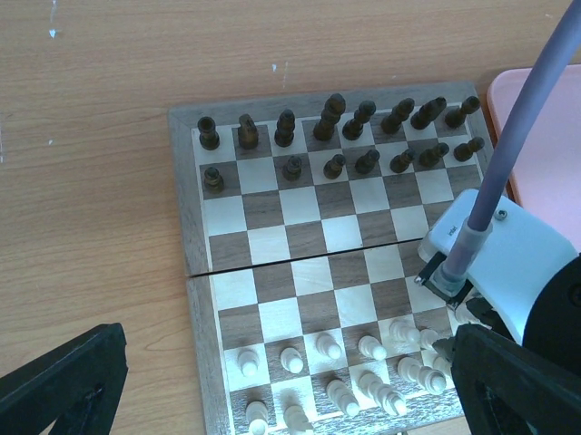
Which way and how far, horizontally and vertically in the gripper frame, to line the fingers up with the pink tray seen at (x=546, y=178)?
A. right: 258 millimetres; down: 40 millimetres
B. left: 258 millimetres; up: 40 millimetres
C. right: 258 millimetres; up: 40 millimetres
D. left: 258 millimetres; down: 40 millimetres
A

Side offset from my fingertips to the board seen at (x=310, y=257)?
Right: 17 millimetres

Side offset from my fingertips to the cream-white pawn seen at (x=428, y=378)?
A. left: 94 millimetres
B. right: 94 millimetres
B

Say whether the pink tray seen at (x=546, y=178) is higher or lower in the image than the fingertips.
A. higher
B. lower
A

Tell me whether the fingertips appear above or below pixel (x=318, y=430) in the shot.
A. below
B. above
B

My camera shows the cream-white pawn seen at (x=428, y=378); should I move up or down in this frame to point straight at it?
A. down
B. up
A

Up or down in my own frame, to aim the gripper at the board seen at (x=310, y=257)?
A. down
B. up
A

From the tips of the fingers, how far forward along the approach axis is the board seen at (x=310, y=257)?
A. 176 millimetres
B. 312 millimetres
A

